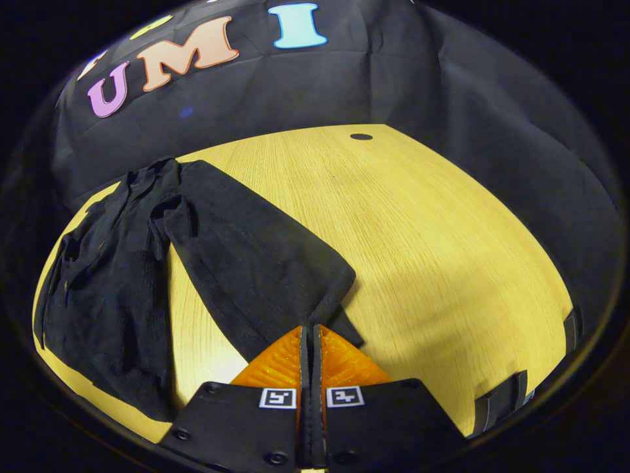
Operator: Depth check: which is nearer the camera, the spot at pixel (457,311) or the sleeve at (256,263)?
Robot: the spot at pixel (457,311)
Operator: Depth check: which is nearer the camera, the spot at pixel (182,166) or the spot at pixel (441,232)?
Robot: the spot at pixel (441,232)
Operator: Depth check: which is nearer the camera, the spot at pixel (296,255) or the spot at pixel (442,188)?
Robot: the spot at pixel (296,255)
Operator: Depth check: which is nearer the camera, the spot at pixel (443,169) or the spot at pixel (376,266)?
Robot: the spot at pixel (376,266)
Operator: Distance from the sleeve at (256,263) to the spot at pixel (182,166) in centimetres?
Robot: 37.1 cm
